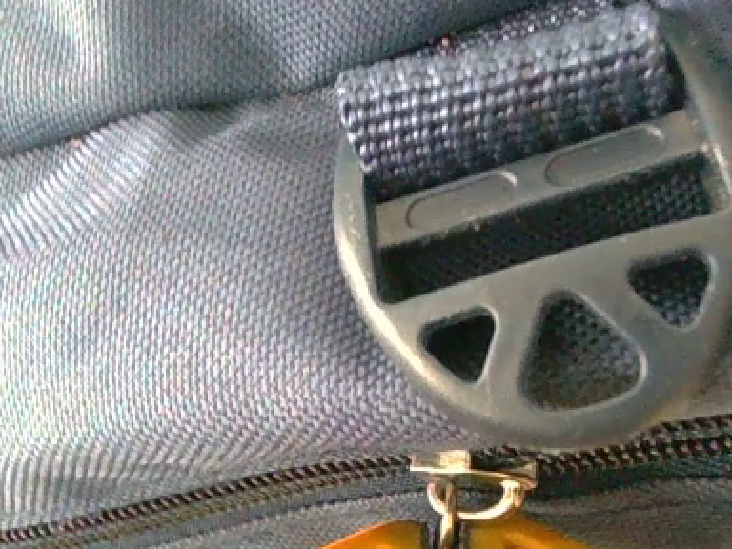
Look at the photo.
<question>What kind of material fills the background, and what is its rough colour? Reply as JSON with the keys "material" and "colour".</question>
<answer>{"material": "woven fabric", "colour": "grey"}</answer>
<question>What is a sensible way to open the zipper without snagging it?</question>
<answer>Pull the slider gently along the track</answer>
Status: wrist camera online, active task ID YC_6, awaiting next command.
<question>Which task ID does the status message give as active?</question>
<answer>YC_6</answer>
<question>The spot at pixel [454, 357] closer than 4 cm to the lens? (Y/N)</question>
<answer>N</answer>
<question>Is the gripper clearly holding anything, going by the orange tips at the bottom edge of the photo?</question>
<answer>The orange tips are right by the metal zipper pull, but it isn't clear whether they are gripping it.</answer>
